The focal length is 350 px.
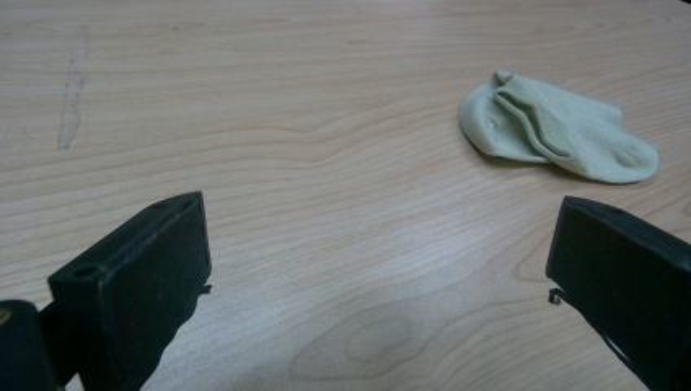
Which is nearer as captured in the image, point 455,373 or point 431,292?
point 455,373

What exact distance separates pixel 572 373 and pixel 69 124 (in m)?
0.253

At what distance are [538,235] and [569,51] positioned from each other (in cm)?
25.1

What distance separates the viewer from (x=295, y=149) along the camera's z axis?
0.616ft

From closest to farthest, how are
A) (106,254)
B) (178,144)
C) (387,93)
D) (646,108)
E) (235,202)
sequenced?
(106,254)
(235,202)
(178,144)
(387,93)
(646,108)

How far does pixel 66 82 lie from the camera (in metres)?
0.211

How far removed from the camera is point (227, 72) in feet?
0.778

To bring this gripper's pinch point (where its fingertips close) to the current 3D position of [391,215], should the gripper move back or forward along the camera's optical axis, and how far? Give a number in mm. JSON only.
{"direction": "forward", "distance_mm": 50}

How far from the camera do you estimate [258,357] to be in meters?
0.114

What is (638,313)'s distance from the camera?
66 millimetres

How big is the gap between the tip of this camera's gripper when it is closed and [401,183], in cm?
6.9

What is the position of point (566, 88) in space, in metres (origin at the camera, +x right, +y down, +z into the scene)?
(0.172, -0.082, 0.270)

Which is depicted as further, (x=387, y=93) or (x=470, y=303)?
(x=387, y=93)

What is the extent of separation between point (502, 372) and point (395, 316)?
0.039 m

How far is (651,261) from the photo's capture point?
0.064m

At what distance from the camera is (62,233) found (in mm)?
139

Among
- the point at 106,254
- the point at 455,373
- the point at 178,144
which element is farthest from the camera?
the point at 178,144

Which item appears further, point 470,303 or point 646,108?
point 646,108

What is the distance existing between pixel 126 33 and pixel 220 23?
71mm

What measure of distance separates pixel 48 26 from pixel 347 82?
0.742 ft

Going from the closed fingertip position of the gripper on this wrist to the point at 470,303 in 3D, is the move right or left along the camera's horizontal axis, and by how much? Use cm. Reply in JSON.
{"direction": "right", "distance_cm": 3.8}

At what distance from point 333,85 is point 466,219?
5.13 inches

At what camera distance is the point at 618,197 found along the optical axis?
0.610ft

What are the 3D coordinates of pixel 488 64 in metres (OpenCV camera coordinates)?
(0.118, -0.107, 0.286)

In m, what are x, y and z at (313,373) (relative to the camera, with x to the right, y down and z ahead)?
(-0.010, 0.057, 0.112)

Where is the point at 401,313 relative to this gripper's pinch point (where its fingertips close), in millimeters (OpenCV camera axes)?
(11, 37, 17)

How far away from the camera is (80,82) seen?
0.697ft
